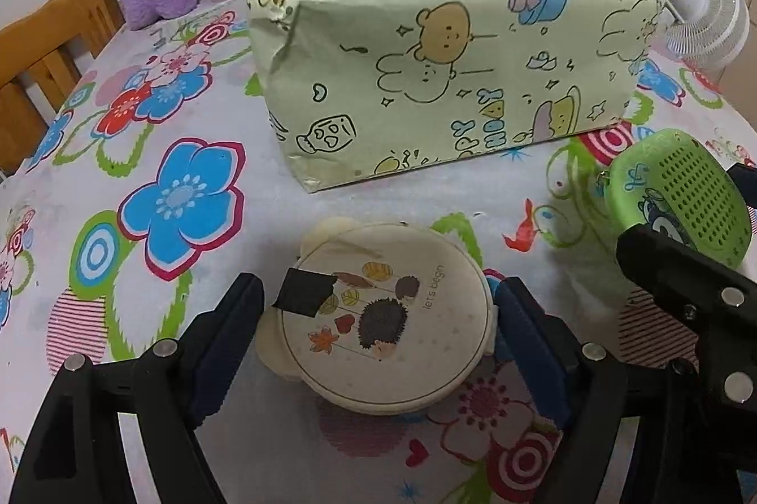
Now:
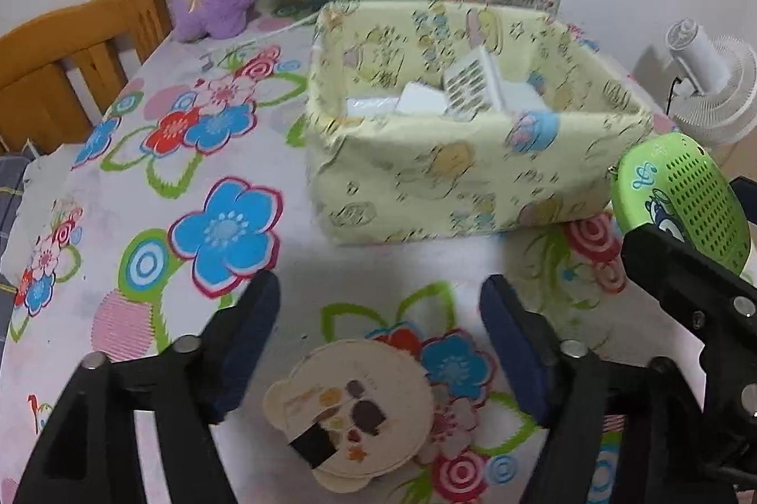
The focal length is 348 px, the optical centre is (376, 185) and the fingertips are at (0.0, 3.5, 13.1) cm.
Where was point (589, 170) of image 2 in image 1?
[606, 56]
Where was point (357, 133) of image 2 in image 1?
out of view
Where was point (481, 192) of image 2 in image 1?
[485, 87]
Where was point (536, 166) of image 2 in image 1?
[549, 44]
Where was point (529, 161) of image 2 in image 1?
[539, 36]
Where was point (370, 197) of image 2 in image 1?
[345, 105]
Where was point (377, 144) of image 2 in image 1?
[343, 11]
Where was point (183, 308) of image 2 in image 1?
[138, 299]
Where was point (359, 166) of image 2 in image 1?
[323, 52]
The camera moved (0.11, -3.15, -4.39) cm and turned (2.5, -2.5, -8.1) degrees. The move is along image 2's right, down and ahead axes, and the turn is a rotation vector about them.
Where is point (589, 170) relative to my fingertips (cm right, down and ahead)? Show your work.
In image 1: (606, 56)
Lens distortion: too large to triangulate
Depth by eye ≈ 17.3 cm
Right of the camera ≈ 12.2 cm
Down from the camera ≈ -0.9 cm
From the fingertips = (right, down, depth) - fingertips = (12.2, -0.9, 17.3) - (0.0, 3.5, 13.1) = (12.2, -4.4, 4.2) cm
Between the fingers? no
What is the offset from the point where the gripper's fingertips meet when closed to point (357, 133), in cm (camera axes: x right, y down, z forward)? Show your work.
In image 1: out of view, so can't triangulate
Depth by eye ≈ 13.5 cm
Right of the camera = (x - centre x) * depth / focal length = (357 - 376) * 13.5 / 348 = -0.7 cm
Down from the camera = (y - centre y) * depth / focal length = (133 - 185) * 13.5 / 348 = -2.0 cm
From the fingertips = (right, down, depth) - fingertips = (-0.7, -2.0, 13.5) - (0.0, 3.5, 13.1) = (-0.7, -5.5, 0.4) cm
Between the fingers? no
